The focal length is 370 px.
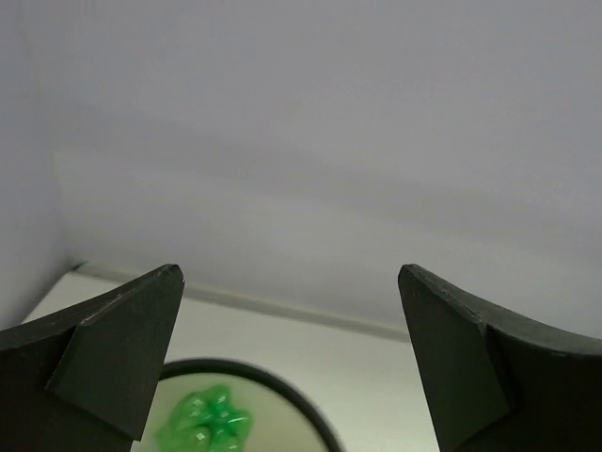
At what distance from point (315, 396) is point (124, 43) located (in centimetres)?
53.9

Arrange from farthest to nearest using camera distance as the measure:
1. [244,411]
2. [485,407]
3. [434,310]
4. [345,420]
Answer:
[345,420] → [244,411] → [434,310] → [485,407]

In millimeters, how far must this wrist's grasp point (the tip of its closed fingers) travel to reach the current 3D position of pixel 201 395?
179

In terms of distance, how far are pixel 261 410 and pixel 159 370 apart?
0.560ft

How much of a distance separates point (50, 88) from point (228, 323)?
423 millimetres

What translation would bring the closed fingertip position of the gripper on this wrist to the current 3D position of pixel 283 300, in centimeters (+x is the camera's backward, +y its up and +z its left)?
(-51.9, -11.0, 3.0)

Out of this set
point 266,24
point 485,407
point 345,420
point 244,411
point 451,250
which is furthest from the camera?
point 451,250

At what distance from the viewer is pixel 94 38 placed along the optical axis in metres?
0.441

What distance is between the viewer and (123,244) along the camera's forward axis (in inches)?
24.41

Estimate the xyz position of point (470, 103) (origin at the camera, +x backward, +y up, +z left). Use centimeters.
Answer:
(-45.7, 16.0, -20.9)

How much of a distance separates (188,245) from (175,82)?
260mm

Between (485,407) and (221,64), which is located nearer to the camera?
(485,407)

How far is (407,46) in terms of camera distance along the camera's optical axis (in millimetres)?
426

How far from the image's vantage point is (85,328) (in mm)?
85

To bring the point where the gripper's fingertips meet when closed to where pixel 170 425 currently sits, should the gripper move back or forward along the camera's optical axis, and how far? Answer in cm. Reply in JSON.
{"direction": "forward", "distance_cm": 11.3}

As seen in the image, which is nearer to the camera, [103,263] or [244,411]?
[244,411]

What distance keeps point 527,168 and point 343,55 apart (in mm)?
292

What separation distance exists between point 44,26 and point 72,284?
1.252ft

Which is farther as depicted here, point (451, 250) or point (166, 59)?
point (451, 250)

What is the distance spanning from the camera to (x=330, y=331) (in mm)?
657

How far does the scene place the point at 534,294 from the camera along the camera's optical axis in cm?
62.0

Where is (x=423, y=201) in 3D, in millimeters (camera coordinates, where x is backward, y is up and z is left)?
(-539, 43, -176)

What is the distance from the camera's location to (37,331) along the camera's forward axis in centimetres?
8.0

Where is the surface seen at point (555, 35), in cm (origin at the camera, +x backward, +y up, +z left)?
(-41.0, 22.1, -28.4)

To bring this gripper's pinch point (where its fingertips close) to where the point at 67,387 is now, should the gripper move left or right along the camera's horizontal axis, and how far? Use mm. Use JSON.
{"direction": "left", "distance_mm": 46}

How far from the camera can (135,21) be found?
1.405ft

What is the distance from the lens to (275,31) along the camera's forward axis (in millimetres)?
425
